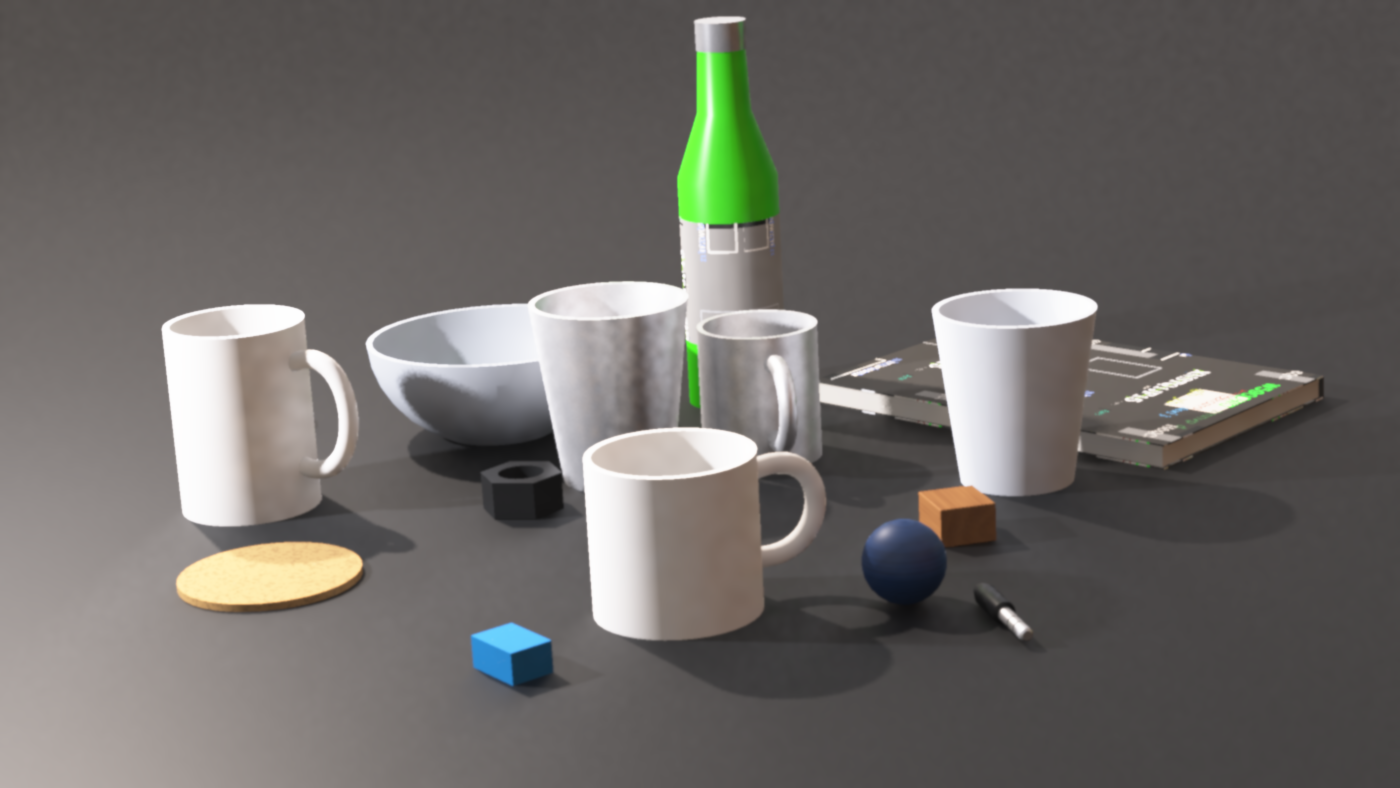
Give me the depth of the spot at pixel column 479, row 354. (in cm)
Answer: 153
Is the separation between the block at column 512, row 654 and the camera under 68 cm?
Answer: Nope.
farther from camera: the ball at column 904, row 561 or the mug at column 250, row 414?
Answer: mug
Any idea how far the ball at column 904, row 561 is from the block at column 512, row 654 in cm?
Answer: 19
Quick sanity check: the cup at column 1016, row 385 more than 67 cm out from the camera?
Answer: Yep.
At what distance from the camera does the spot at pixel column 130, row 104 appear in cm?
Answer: 290
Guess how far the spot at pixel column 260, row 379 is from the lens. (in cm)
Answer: 131
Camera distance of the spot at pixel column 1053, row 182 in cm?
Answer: 214
